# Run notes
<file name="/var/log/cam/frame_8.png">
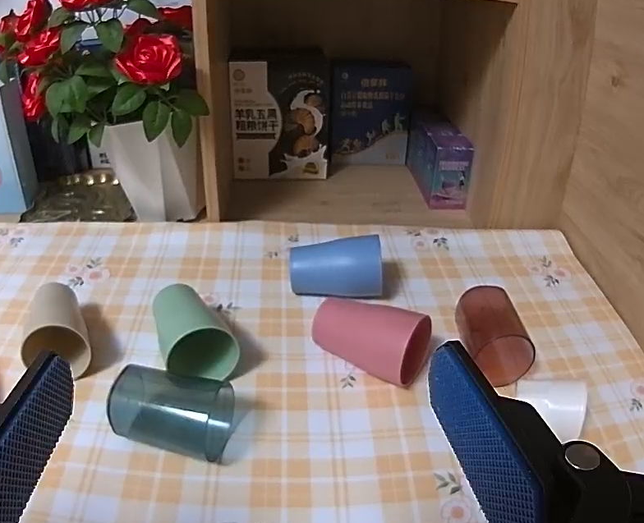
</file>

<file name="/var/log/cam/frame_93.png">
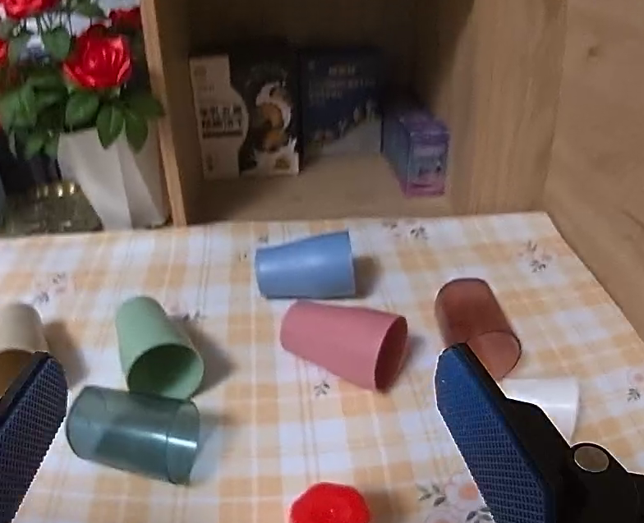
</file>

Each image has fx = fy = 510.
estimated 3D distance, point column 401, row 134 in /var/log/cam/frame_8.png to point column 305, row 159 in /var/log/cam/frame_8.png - 208 millimetres
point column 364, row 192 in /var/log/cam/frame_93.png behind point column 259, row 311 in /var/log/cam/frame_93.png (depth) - 286 millimetres
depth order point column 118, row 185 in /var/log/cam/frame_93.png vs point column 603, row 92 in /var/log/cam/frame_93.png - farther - Point column 118, row 185 in /var/log/cam/frame_93.png
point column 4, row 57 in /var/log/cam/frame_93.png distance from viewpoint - 471 millimetres
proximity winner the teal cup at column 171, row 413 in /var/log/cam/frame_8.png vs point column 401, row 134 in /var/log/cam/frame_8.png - The teal cup at column 171, row 413 in /var/log/cam/frame_8.png
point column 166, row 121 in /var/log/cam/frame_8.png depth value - 596 millimetres
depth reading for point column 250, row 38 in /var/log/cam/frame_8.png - 911 millimetres
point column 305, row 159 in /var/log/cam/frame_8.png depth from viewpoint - 910 millimetres
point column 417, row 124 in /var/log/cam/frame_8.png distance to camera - 910 millimetres
